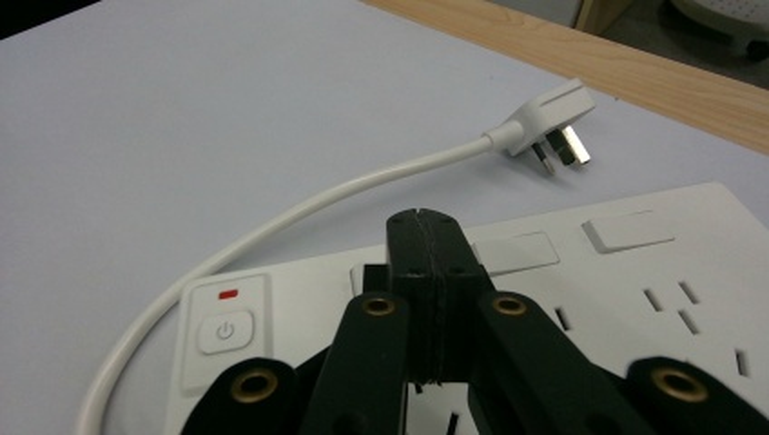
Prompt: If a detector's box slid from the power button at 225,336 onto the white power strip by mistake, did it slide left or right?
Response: right

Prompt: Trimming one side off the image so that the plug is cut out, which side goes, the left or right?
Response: right

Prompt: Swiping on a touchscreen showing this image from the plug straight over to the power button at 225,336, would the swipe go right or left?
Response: left

